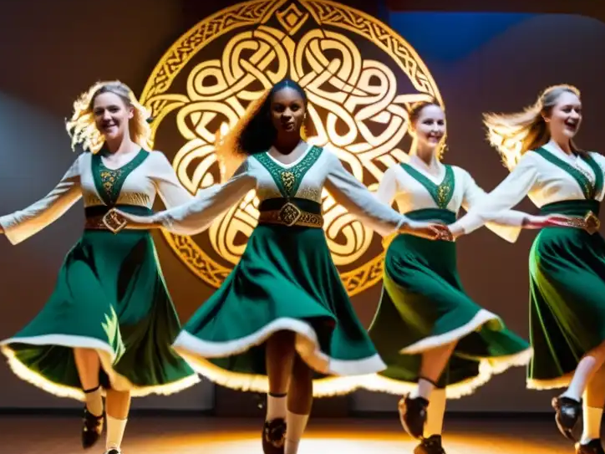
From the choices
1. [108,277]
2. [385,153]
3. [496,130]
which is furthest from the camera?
[385,153]

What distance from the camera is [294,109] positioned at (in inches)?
133

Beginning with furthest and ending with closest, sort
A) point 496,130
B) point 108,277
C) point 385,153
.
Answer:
point 385,153 > point 496,130 > point 108,277

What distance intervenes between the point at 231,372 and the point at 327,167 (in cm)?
79

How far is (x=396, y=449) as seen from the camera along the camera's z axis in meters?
4.46

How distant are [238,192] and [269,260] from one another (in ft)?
0.97

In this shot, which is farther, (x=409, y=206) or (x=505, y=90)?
(x=505, y=90)

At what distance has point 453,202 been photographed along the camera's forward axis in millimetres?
3867

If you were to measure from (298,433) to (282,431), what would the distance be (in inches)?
5.6

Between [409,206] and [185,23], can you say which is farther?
[185,23]

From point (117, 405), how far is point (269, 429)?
804mm

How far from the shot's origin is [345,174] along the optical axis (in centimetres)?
342

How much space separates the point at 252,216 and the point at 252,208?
50 millimetres

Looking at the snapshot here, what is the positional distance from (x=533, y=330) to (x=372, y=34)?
2.44 metres

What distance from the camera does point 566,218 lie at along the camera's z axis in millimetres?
3794

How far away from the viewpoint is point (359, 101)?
5722mm

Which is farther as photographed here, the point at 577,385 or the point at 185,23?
the point at 185,23

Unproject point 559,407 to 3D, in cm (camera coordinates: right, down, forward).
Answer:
(96, 67, 356)

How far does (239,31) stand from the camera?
5777mm

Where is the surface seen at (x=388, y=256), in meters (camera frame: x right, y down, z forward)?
(0.34, 0.12, 3.84)

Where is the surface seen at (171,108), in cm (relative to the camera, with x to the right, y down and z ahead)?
(-79, -71, 576)

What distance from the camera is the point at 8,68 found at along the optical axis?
5926 millimetres

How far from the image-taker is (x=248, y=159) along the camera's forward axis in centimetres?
341
